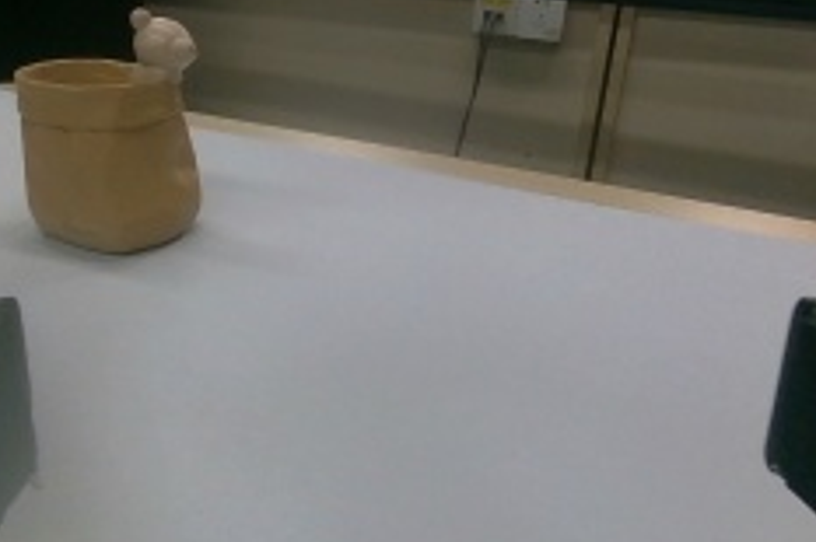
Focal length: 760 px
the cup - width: 7.6 cm
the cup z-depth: 33.8 cm
